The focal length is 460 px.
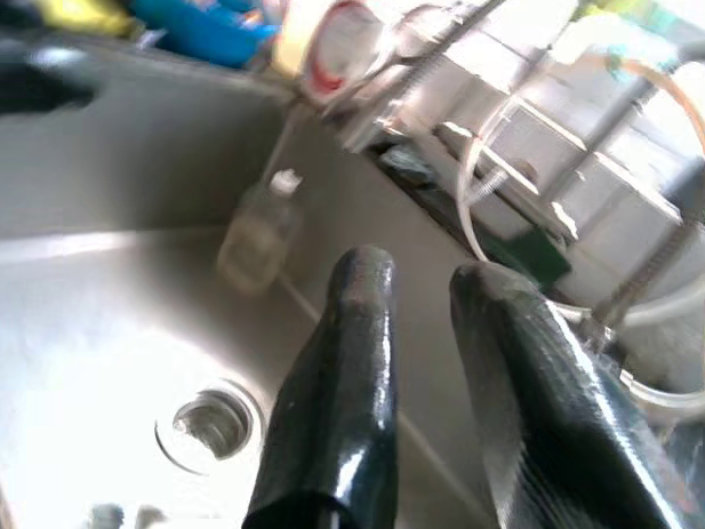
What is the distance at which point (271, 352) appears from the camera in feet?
1.774

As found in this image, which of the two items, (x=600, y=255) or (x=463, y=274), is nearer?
(x=463, y=274)

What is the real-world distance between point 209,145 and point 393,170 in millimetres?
216

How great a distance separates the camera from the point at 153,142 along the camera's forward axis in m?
0.480

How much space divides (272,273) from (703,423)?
0.460 meters

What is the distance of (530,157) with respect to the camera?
0.464 m

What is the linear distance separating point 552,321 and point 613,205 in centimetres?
41.6

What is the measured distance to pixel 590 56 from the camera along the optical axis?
39.8cm

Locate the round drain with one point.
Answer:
(208,423)

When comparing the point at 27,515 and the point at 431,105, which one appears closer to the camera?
the point at 27,515

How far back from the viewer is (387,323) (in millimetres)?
75

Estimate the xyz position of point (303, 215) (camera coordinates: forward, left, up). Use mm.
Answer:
(600, 64, 64)

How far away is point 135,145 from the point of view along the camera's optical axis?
1.534ft

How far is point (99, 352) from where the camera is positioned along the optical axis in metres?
0.435

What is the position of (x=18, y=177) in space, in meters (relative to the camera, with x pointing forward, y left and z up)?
(0.411, 0.300, 0.078)

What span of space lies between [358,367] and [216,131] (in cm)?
51.7

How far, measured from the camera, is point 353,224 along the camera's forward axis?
55.3 cm

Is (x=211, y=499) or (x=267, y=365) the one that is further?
(x=267, y=365)
